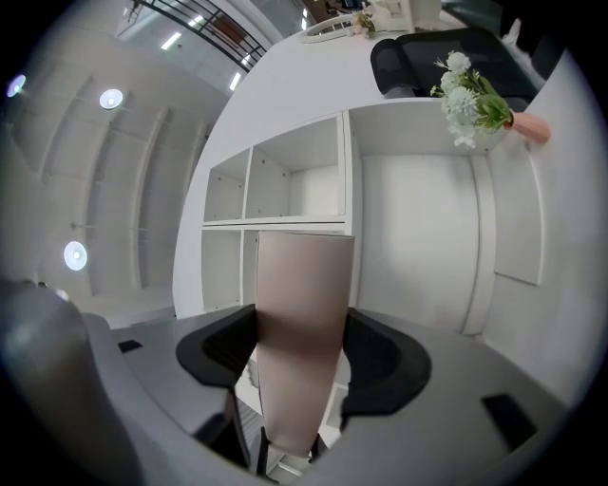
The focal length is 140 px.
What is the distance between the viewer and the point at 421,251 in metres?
0.406

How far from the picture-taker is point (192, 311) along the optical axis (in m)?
1.279

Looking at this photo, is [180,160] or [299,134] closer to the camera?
[299,134]

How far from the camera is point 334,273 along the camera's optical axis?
0.084 m

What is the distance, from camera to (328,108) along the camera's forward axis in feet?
1.784

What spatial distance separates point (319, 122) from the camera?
32.1 cm

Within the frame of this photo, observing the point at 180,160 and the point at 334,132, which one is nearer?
the point at 334,132

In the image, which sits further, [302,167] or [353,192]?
[302,167]

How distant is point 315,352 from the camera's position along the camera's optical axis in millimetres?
81

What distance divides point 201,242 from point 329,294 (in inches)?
28.13

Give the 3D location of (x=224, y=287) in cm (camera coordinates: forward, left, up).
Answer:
(70.6, 42.6, -25.6)

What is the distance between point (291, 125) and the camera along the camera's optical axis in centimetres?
35.8

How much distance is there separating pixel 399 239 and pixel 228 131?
150.2 cm

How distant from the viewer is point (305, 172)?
0.611 metres

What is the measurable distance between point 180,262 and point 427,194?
89.30 inches

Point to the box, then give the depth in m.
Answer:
(302, 312), 0.084 m

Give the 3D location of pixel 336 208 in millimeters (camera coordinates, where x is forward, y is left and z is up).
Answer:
(543, -132, 125)

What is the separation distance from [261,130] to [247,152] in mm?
485
